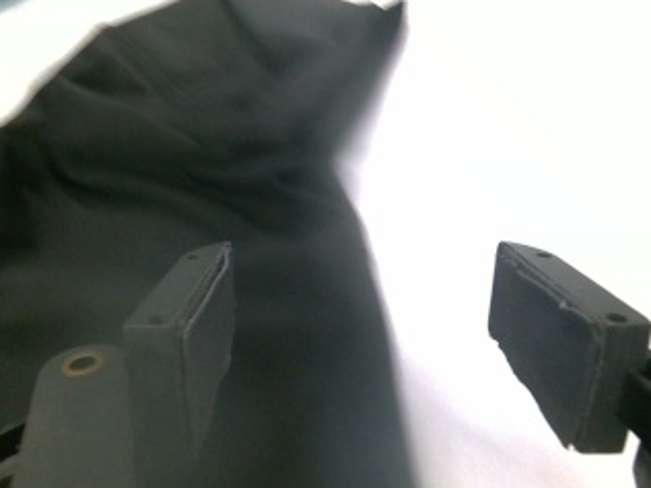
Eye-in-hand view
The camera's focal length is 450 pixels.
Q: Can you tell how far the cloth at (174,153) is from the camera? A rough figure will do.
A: About 21 cm.
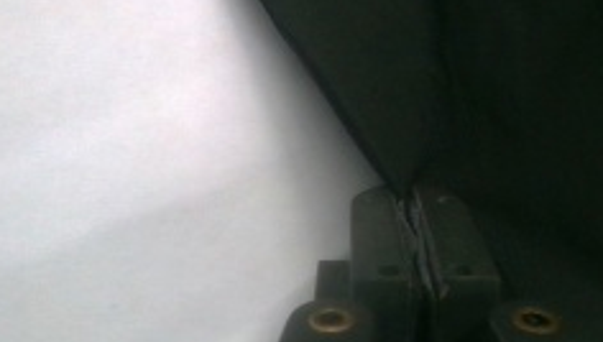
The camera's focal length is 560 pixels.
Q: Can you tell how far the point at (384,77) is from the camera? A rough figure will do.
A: About 13 cm.
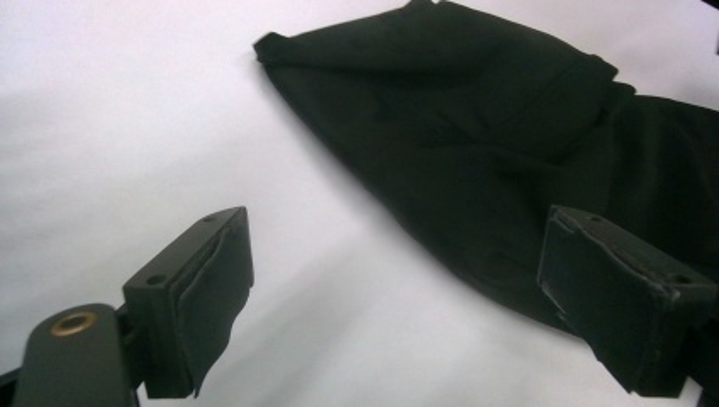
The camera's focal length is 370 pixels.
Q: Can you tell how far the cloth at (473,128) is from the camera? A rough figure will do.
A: About 20 cm.
